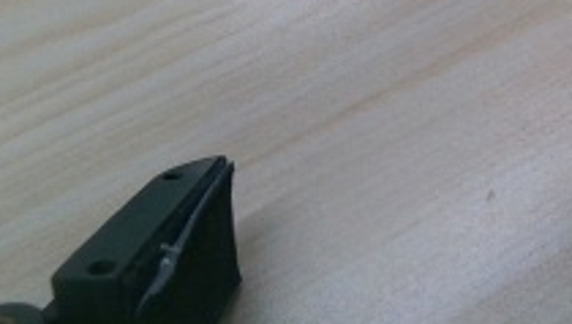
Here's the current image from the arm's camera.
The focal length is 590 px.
**Question:** Is it pixel (426, 309) or pixel (4, 102) that's farther from the camera?
**Answer:** pixel (4, 102)

**Question:** Checking: how far is pixel (246, 153) from my camera right now?
**Answer:** around 0.120m

**Question:** At what distance from the camera does pixel (478, 205) appear?
**Answer:** around 0.108m

